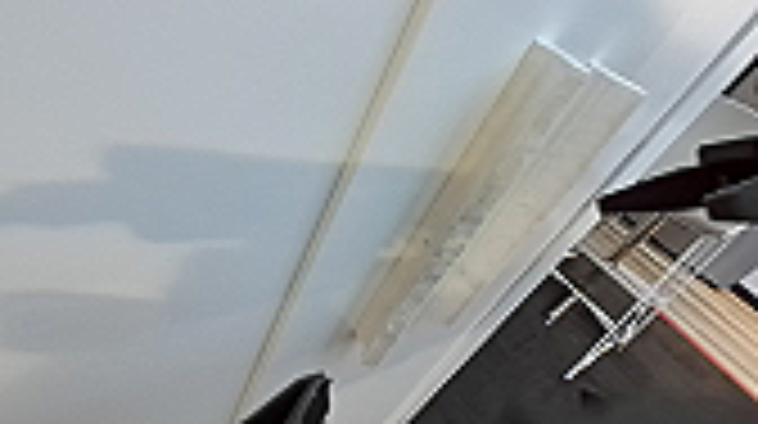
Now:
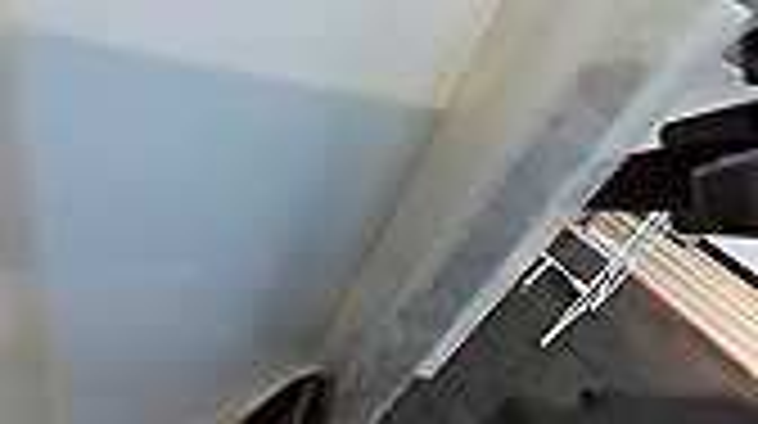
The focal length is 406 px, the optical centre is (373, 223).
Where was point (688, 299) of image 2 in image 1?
[719, 345]
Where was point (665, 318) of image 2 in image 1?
[695, 361]
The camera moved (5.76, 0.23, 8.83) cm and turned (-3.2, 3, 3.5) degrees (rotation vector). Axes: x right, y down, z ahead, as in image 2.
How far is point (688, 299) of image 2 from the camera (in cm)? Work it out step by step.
In image 1: (719, 345)
Lens distortion: small
With the camera's turn undone = (719, 345) rotated by (3.2, -3, -3.5) degrees = (685, 297)
Disparity in x = 685 - 688 = -3 px, too small to triangulate
Depth by eye ~ 248.5 cm
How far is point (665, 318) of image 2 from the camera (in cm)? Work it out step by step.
In image 1: (695, 361)
Lens distortion: small
With the camera's turn undone = (695, 361) rotated by (3.2, -3, -3.5) degrees = (664, 313)
Disparity in y = 313 - 318 = -5 px, too small to triangulate
Depth by eye ~ 223.5 cm
